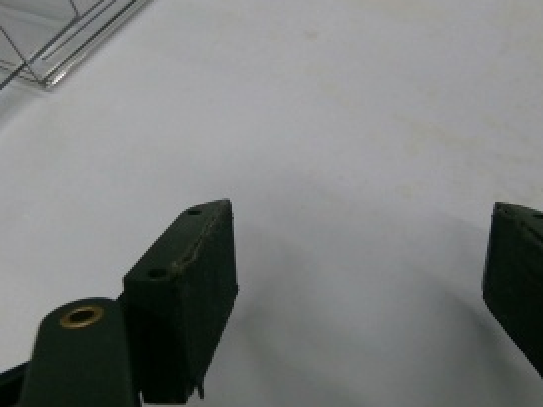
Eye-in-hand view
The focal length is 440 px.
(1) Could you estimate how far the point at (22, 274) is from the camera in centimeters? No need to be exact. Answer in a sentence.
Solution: I'd say 13 centimetres.
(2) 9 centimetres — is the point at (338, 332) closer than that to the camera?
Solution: no
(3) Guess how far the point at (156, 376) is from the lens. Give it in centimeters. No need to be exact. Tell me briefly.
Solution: Estimated at 7 centimetres.
